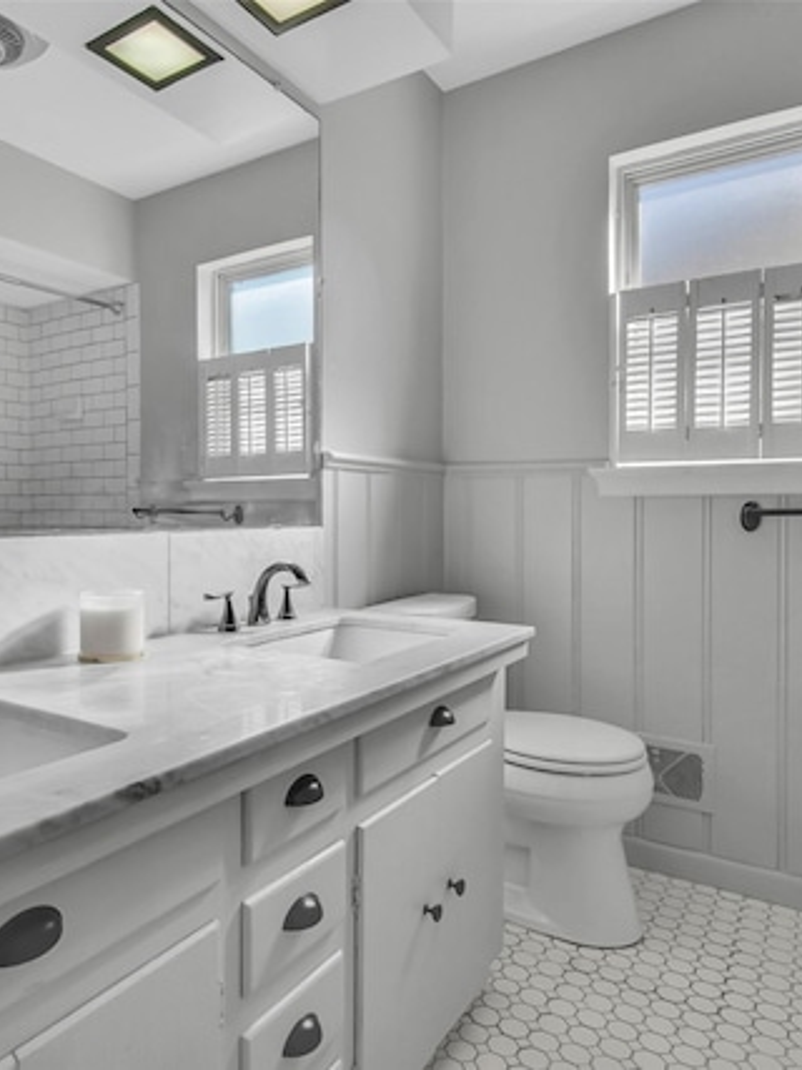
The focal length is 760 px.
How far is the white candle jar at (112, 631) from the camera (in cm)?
133.1
